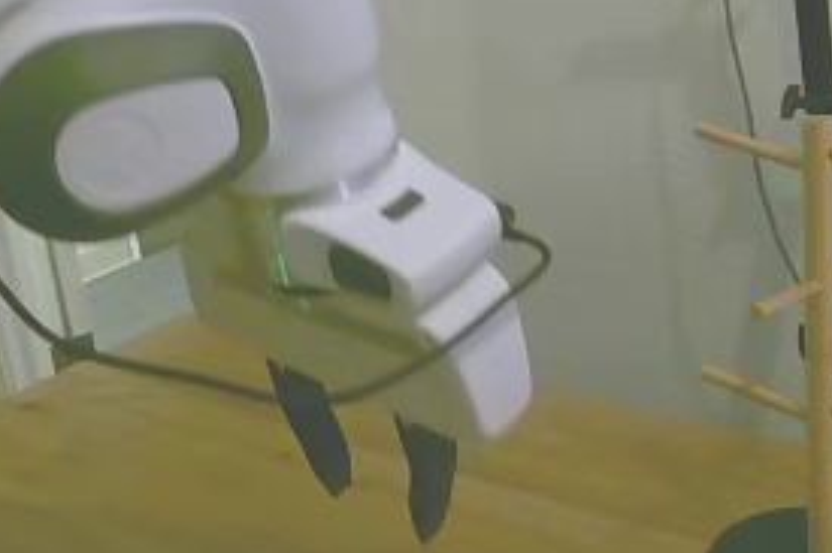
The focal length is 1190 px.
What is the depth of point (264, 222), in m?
0.514
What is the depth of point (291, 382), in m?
0.629
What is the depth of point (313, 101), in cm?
48.6
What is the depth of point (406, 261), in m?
0.489
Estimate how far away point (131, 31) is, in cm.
44.3
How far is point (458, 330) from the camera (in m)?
0.499
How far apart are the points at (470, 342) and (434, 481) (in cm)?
12.6
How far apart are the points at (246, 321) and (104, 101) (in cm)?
21.5
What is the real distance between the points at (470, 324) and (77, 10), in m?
0.205
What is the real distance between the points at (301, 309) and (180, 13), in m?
0.180
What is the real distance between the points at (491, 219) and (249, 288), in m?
0.146
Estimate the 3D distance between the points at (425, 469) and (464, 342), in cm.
11.2
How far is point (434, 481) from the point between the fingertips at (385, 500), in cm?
5.8
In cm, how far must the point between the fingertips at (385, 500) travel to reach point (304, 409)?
6.8
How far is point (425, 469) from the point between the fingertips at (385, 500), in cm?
7.0
